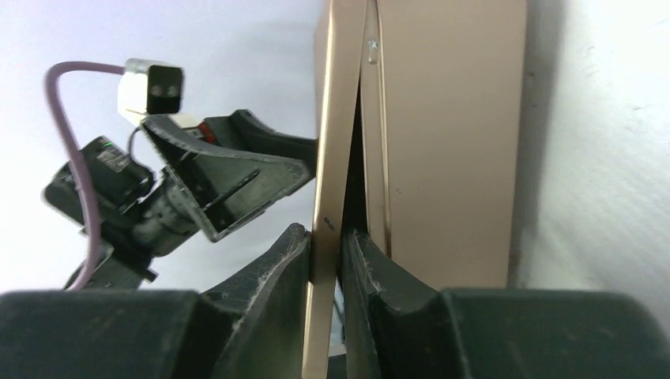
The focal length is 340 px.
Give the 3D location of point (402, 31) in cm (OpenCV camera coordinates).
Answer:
(2.6, -5.9, 12.9)

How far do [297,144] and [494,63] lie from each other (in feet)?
0.693

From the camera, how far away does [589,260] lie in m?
0.120

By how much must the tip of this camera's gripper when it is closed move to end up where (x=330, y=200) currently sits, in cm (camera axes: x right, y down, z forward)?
(0.2, -1.4, -1.9)

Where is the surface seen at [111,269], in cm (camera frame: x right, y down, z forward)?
(-19.6, 7.2, 30.1)

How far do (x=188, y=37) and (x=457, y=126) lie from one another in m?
0.414

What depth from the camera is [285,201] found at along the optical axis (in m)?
0.643

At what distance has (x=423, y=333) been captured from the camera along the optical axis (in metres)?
0.035

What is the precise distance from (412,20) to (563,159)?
0.253 feet

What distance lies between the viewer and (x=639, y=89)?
0.326 ft

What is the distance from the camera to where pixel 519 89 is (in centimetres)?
13.9

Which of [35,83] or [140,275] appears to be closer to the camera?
[140,275]

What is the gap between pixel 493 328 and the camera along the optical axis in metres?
0.031

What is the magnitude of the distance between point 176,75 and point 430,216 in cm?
26.3

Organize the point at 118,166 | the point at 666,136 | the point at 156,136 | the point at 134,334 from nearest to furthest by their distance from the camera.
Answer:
the point at 134,334 < the point at 666,136 < the point at 156,136 < the point at 118,166

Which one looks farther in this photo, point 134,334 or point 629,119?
point 629,119

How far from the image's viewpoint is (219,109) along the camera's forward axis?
500 mm

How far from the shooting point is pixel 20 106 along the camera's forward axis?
1.450ft

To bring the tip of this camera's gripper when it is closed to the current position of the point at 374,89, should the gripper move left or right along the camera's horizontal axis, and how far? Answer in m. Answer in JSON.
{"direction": "right", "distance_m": 0.019}

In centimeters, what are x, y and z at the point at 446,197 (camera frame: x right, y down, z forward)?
(4.8, 0.4, 14.4)

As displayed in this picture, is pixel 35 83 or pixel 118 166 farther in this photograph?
pixel 35 83

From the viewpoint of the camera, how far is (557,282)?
13.5 centimetres

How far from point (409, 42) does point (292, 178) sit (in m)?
0.128

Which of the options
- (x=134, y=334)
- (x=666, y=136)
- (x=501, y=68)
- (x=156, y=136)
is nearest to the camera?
(x=134, y=334)

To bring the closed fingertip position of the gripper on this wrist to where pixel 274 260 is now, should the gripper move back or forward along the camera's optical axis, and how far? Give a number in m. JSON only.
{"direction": "back", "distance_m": 0.053}

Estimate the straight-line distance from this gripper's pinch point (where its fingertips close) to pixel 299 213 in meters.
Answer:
0.523

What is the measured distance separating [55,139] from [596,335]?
2.012ft
